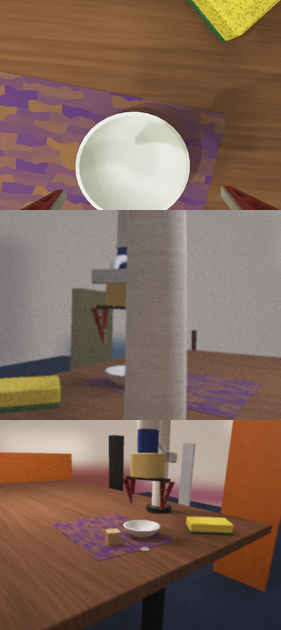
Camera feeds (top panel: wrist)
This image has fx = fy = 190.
[request] Find the distance between the bowl at 132,164 and the camera. Tell me briefly.
[reply] Close to 7.1 in.
[request] What distance is pixel 259,112 from the camera at? Tell me briefly.
[reply] Estimated at 7.2 in.
[request] Find the distance between pixel 104,15 and the camera. Tell me briefly.
[reply] Its depth is about 6.6 in.
[request] please estimate depth for pixel 137,44
Tell me briefly.
[reply] Depth: 6.8 in.
